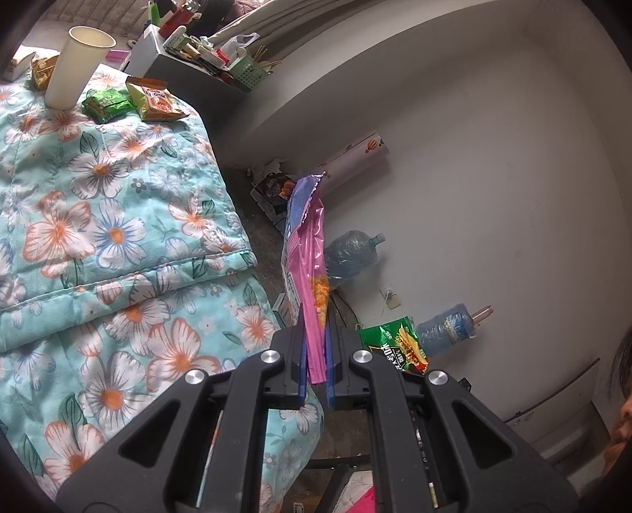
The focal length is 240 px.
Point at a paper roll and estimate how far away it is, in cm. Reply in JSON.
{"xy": [360, 154], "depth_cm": 135.0}
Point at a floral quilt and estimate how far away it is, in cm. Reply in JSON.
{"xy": [128, 280], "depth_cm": 15.1}
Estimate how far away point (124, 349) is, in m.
0.128
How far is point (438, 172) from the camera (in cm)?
141.6
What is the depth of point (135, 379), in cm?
12.2
